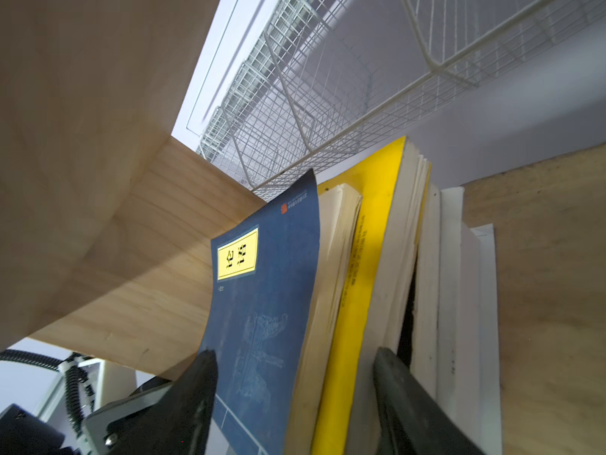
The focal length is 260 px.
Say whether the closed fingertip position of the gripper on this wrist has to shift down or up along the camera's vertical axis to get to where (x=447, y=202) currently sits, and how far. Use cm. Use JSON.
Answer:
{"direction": "up", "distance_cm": 5.9}

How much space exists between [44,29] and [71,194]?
0.303ft

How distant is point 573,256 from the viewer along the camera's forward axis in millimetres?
135

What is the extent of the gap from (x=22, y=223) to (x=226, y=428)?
0.437 ft

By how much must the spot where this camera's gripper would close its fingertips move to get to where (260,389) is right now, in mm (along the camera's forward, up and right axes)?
(26, -24, -15)

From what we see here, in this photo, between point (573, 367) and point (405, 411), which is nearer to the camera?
point (405, 411)

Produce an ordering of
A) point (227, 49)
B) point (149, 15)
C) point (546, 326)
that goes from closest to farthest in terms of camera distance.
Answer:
point (149, 15) → point (546, 326) → point (227, 49)

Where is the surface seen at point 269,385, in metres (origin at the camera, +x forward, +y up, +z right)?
(0.117, -0.067, -0.015)

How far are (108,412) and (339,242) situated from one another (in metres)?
0.223

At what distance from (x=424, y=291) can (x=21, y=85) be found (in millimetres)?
155

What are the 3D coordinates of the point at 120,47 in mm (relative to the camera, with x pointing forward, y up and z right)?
(97, 67, -73)

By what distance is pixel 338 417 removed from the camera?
3.85 inches

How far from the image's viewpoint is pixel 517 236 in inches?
6.23

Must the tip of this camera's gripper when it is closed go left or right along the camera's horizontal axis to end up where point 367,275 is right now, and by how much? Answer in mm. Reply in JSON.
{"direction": "right", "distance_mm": 32}

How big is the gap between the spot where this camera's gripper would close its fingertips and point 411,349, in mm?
51

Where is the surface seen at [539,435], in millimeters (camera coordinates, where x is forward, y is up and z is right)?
(118, -85, 103)

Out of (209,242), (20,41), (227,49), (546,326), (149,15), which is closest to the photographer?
(20,41)

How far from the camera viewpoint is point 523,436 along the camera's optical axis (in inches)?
4.78

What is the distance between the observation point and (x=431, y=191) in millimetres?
126

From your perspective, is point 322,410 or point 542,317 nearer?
point 322,410

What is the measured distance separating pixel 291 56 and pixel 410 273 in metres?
0.301

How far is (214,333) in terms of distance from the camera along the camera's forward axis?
207 millimetres

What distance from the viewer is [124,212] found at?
24.2cm

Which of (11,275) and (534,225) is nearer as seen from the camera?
(11,275)

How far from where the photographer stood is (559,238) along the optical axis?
143 mm

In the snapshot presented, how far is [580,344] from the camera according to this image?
0.120 meters

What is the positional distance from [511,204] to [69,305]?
0.343 meters
